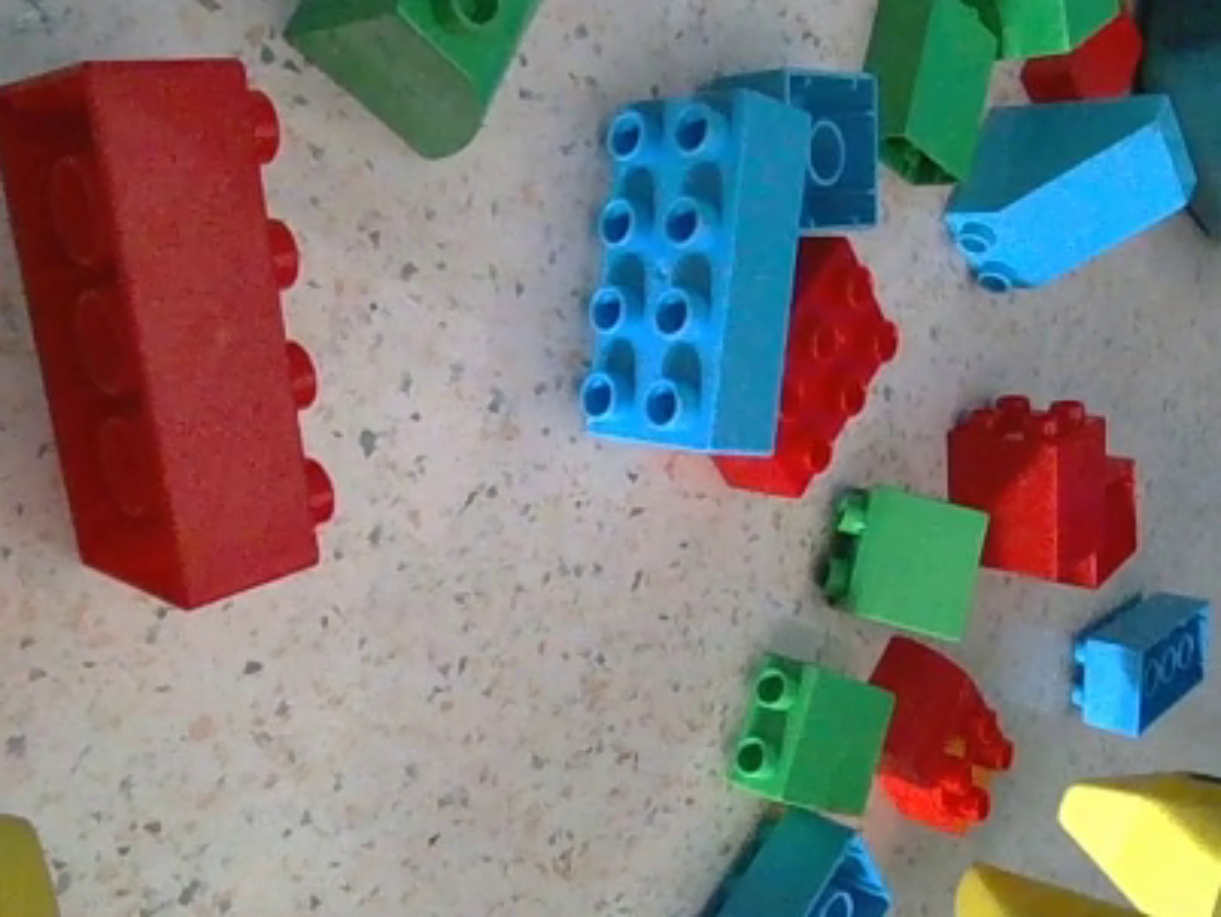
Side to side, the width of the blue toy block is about 37 millimetres.
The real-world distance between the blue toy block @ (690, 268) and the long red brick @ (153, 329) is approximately 103 millimetres.
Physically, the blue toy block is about 63 millimetres in length.
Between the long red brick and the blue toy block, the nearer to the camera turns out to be the long red brick.
